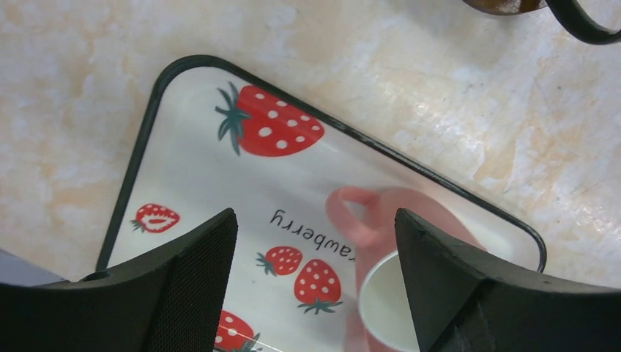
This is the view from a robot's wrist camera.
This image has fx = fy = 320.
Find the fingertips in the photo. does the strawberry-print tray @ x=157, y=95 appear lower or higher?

higher

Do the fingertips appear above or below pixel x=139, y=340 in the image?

above

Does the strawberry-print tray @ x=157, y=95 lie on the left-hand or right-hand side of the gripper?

left

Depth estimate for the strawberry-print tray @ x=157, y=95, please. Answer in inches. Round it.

about 9 inches

